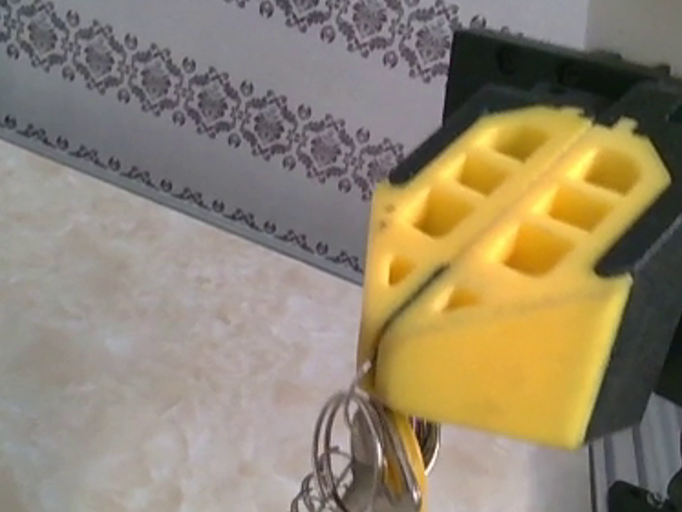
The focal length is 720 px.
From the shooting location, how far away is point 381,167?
711 mm

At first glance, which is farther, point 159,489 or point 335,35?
point 335,35

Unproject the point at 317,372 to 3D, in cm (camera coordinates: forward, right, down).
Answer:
(56.4, -1.9, 9.2)

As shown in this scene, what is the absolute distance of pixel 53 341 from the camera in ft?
1.666

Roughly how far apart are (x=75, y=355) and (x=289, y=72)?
33.2 cm

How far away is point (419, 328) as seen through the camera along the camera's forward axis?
109mm

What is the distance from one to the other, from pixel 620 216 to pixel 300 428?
422mm

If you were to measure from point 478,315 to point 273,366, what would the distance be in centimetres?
45.9

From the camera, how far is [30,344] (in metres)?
0.500

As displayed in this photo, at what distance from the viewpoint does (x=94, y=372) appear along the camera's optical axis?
0.496 m

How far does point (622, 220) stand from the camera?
116 mm

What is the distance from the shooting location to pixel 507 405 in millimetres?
114

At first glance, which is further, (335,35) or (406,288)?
(335,35)

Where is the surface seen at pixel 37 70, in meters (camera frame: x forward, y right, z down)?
(0.747, -0.306, -0.186)

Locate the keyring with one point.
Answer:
[350, 441]

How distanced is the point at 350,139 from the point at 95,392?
0.347 metres

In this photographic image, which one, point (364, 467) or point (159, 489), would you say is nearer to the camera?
point (364, 467)

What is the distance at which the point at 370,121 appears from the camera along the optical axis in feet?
2.269
